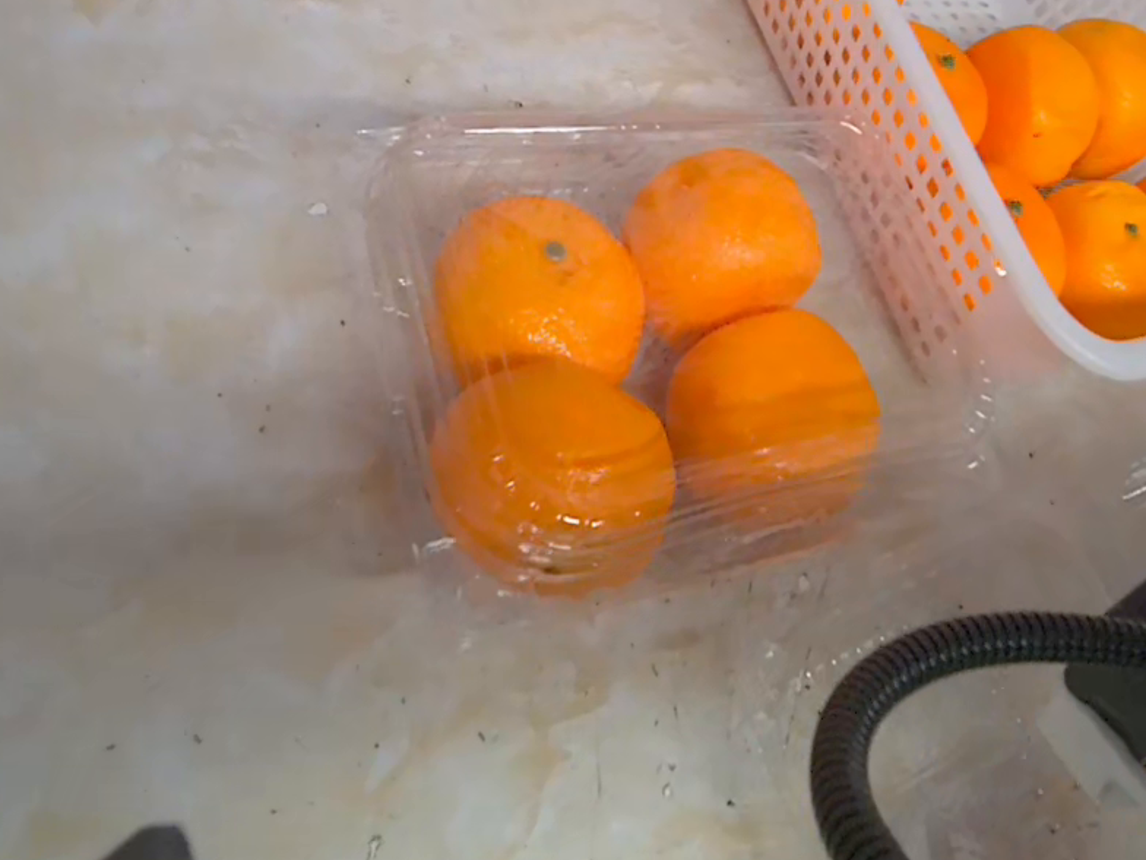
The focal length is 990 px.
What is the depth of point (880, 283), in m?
0.437
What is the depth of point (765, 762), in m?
0.329
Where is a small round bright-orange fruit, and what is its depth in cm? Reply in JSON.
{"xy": [769, 389], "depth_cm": 33.3}
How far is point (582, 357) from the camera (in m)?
0.314
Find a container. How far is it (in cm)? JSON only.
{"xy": [468, 158], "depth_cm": 39.5}
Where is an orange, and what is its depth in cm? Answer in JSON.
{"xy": [721, 237], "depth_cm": 34.4}
